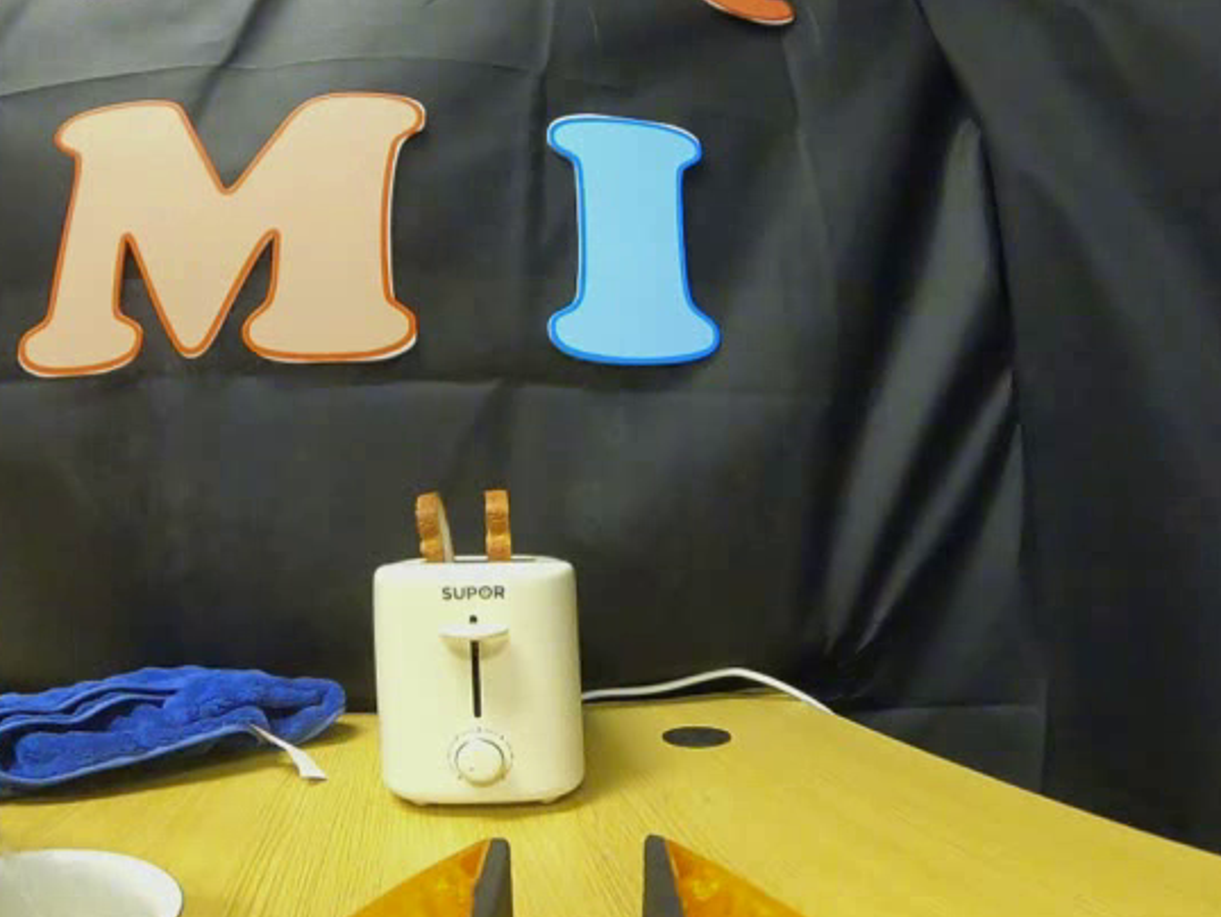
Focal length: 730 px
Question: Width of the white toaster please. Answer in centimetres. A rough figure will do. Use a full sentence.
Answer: The true width of the white toaster is 13 cm.

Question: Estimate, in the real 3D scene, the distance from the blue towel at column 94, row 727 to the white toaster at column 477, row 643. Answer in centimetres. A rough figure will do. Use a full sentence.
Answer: The distance separating the blue towel at column 94, row 727 and the white toaster at column 477, row 643 is roughly 32 cm.

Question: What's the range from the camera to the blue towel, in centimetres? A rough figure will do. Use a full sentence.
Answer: The blue towel has a depth from the camera of 45 cm.

